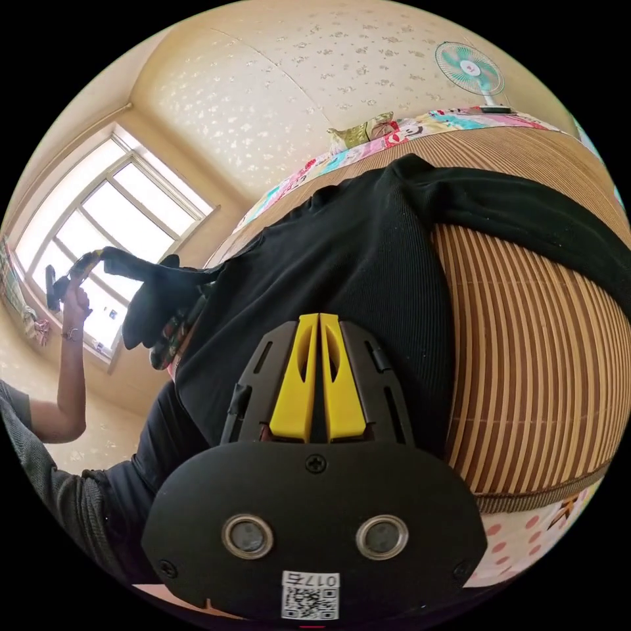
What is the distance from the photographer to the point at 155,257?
1313 millimetres

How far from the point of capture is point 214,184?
1.498 m

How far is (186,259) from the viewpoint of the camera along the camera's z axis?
144.9 centimetres

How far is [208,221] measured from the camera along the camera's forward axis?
1.546 meters

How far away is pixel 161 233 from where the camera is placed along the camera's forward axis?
131.6 centimetres

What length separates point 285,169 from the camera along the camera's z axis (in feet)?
4.281

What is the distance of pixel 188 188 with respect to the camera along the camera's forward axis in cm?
131.7

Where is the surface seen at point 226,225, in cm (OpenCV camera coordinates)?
(-95.9, -102.9, 168.0)

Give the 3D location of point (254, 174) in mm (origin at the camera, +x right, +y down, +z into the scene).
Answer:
(-611, -1441, 1413)

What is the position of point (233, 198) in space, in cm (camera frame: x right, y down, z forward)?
(-93.5, -138.3, 167.8)

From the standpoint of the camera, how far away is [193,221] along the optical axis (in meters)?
1.544

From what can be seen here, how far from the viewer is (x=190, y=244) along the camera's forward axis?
1.461 meters
